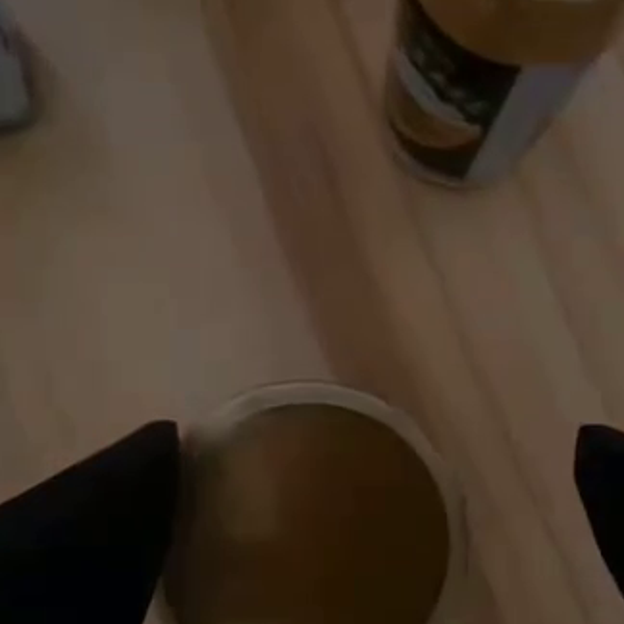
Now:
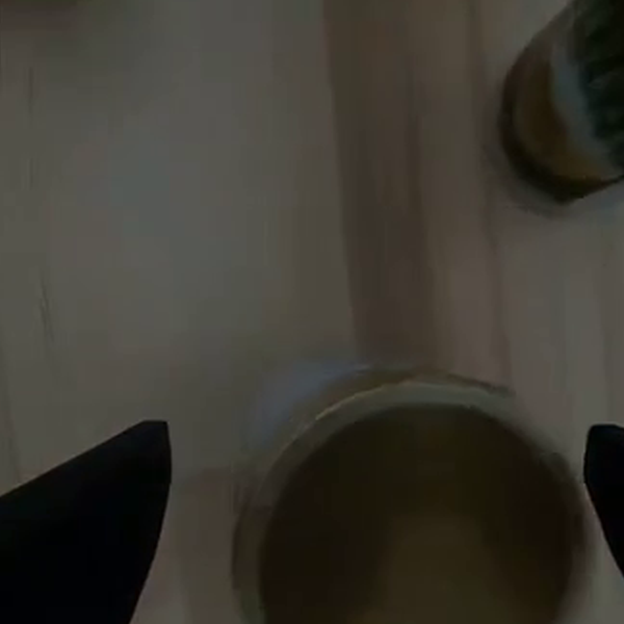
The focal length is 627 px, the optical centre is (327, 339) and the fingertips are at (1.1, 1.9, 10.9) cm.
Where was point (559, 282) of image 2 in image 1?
[493, 250]
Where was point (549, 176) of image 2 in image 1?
[437, 154]
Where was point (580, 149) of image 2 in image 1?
[442, 120]
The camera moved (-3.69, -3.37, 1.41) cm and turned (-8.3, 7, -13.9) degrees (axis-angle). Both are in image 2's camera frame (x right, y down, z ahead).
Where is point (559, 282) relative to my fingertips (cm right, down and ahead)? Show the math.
Same point in image 1: (493, 250)
Lens distortion: small
Corrected for the turn = (493, 250) rotated by (8.3, -7, 13.9) degrees = (444, 193)
Shift in x = 444 - 559 = -115 px
Pixels from centre = 444 - 327 = 117 px
Depth = (focal length * move right - pixels from centre * move ahead) / shift = (627 * (-3.69) - 117 * 1.41) / (-115) = (-2313.63 - 164.97) / (-115) = -2478.6 / (-115) = 21.6 cm
Right of the camera = (x - centre x) * depth / focal length = (559 - 327) * 21.6 / 627 = 8.0 cm
Down from the camera = (y - centre y) * depth / focal length = (282 - 339) * 21.6 / 627 = -2.0 cm
Offset = (right, down, depth) - fingertips = (8.0, -2.0, 21.6) - (1.1, 1.9, 10.9) = (6.9, -3.9, 10.7) cm
Would the fingertips close on that exact spot? no
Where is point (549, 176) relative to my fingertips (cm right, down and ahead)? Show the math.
Same point in image 1: (437, 154)
Lens distortion: small
Corrected for the turn = (437, 154) rotated by (8.3, -7, 13.9) degrees = (417, 80)
Shift in x = 417 - 549 = -132 px
Pixels from centre = 417 - 327 = 90 px
Depth = (focal length * move right - pixels from centre * move ahead) / shift = (627 * (-3.69) - 90 * 1.41) / (-132) = (-2313.63 - 126.9) / (-132) = -2440.53 / (-132) = 18.5 cm
Right of the camera = (x - centre x) * depth / focal length = (549 - 327) * 18.5 / 627 = 6.6 cm
Down from the camera = (y - centre y) * depth / focal length = (176 - 339) * 18.5 / 627 = -4.8 cm
Offset = (right, down, depth) - fingertips = (6.6, -4.8, 18.5) - (1.1, 1.9, 10.9) = (5.5, -6.7, 7.6) cm
Would the fingertips close on that exact spot? no
